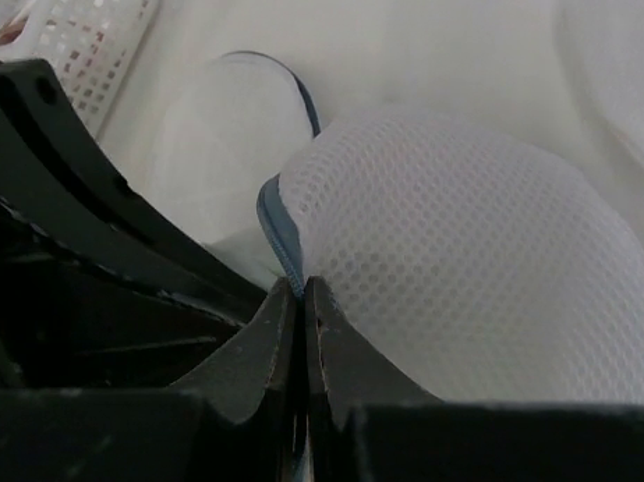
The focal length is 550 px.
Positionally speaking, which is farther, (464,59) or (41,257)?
(464,59)

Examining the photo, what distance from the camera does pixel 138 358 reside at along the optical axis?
0.146m

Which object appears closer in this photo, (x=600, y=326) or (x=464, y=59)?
(x=600, y=326)

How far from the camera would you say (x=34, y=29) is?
363 mm

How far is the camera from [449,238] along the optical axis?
0.549 feet

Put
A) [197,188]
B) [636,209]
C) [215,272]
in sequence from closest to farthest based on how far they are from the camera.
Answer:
[215,272] → [636,209] → [197,188]

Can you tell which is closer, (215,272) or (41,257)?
(41,257)

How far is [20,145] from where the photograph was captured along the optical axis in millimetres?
116

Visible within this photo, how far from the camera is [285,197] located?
158 mm

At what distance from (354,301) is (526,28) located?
0.678 feet

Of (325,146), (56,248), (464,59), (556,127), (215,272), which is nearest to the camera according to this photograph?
(56,248)

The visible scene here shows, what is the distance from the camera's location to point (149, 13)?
44.4 cm

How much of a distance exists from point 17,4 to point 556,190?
0.571m

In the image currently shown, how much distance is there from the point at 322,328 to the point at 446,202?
0.083 metres

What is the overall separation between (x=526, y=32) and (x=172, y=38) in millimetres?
275

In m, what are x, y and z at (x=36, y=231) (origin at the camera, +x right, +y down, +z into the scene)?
(-0.061, -0.002, 0.116)

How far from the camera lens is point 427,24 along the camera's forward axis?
0.313 metres

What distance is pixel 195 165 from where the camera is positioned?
14.75 inches

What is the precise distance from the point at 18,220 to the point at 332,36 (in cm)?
27.4

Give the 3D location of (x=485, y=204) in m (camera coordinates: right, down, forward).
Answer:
(0.052, -0.012, 0.174)

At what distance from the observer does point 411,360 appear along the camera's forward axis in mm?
157

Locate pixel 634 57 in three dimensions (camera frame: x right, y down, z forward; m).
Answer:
(0.128, -0.075, 0.218)

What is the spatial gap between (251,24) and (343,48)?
8.5 centimetres
